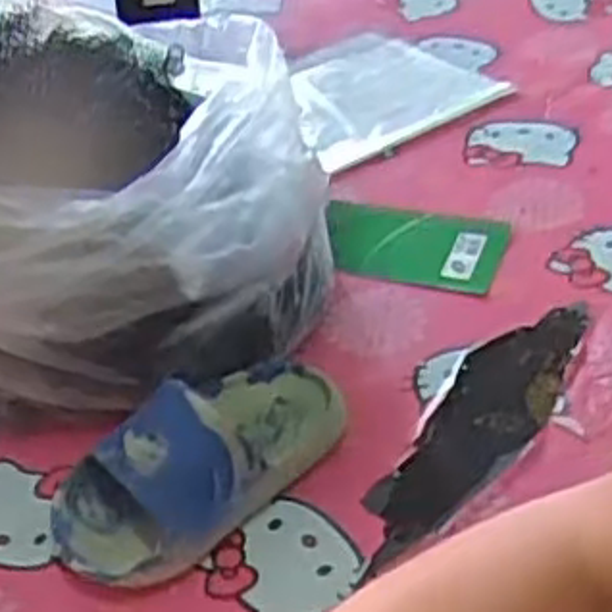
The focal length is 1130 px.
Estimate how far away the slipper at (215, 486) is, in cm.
59.5
